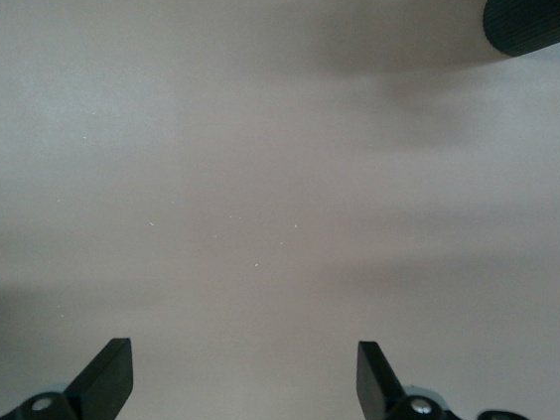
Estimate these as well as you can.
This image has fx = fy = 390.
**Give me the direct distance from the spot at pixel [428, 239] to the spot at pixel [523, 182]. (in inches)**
Around 6.0 inches.

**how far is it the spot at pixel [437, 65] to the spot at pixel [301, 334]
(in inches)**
Around 16.5 inches.

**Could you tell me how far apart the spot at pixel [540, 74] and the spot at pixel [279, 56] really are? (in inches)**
Around 13.7 inches.

